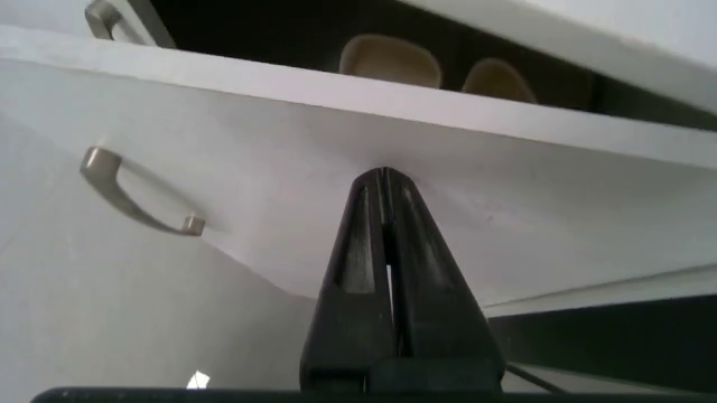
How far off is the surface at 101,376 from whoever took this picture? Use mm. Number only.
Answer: 859
